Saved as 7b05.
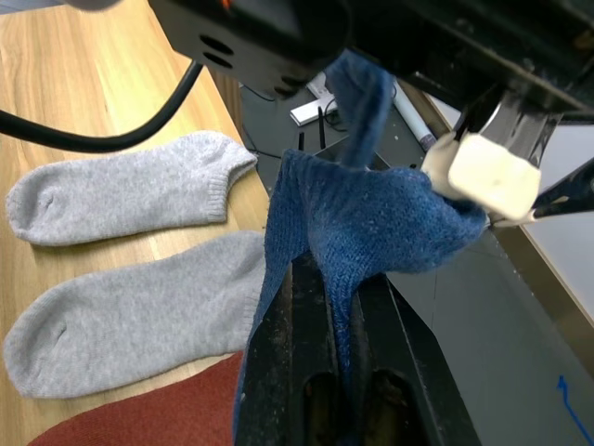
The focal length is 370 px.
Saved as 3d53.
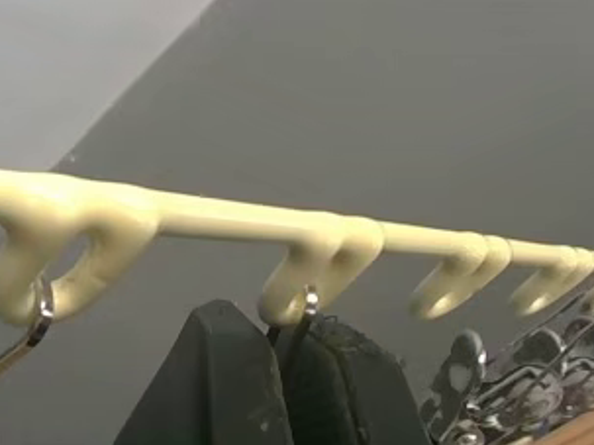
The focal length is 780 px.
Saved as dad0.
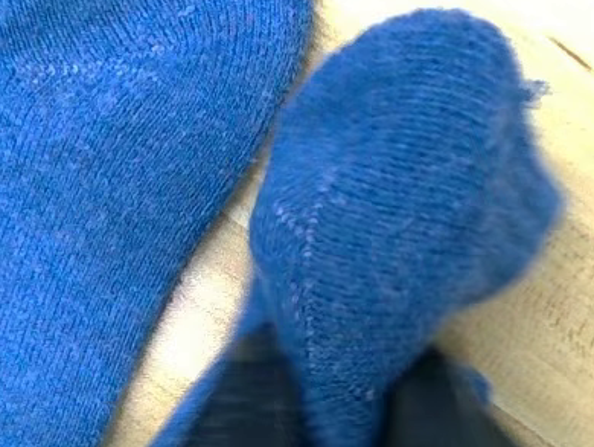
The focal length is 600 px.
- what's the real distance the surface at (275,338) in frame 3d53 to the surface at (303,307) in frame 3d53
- 0.6 centimeters
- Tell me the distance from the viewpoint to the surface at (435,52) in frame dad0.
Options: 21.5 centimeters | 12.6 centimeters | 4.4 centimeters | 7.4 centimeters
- 7.4 centimeters
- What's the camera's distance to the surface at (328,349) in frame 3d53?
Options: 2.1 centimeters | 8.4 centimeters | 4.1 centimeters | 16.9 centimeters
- 8.4 centimeters
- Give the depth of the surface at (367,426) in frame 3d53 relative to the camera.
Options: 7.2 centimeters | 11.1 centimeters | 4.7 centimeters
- 7.2 centimeters
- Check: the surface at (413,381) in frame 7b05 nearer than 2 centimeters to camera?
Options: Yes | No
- No
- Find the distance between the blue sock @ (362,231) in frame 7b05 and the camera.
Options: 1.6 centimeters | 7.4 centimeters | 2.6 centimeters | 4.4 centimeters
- 7.4 centimeters
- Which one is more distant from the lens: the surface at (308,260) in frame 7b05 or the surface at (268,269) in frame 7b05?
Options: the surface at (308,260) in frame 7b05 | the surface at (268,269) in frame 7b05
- the surface at (268,269) in frame 7b05
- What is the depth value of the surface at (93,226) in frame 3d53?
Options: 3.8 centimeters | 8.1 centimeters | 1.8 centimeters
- 8.1 centimeters
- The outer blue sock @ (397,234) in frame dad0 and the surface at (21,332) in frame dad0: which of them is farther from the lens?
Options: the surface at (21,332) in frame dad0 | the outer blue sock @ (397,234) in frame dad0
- the surface at (21,332) in frame dad0
